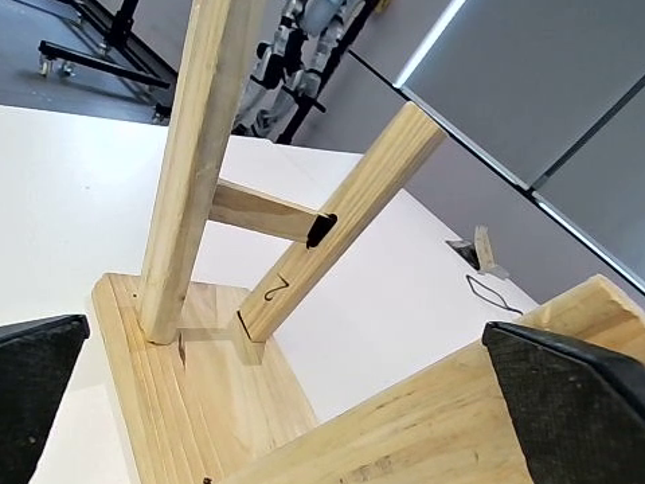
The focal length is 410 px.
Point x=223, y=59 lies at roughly 7.2 inches from the camera.
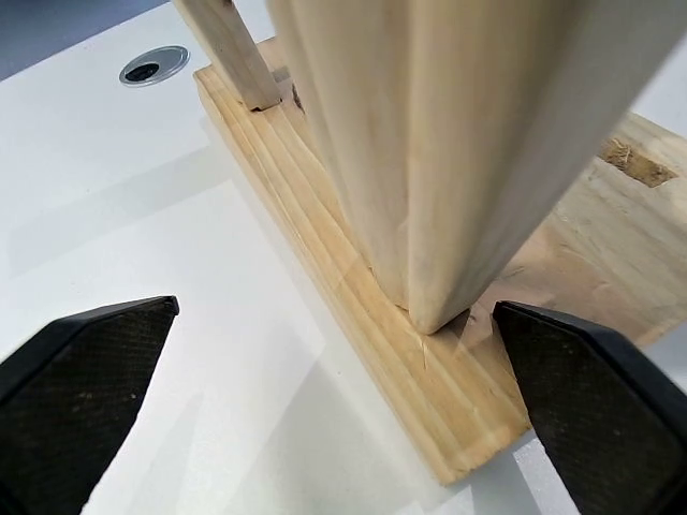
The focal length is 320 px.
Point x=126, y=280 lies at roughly 6.4 inches from the camera.
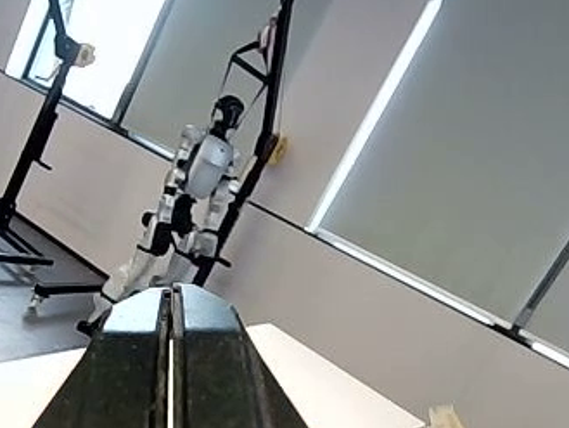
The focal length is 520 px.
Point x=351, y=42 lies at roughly 107.3 inches from the camera.
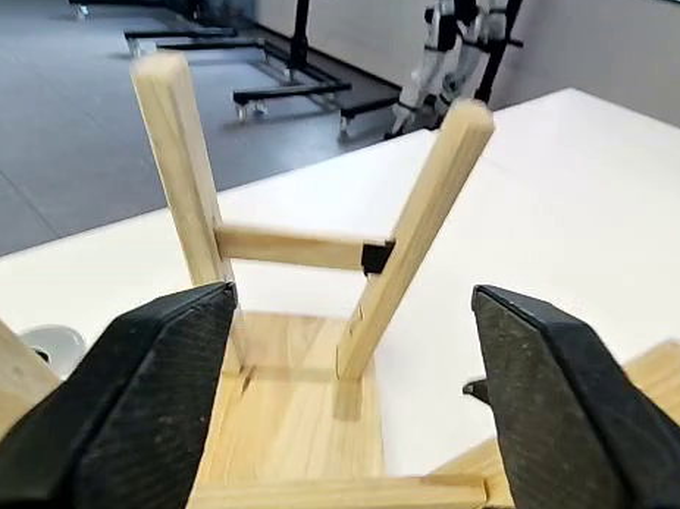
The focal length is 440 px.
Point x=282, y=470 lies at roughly 11.1 inches from the camera.
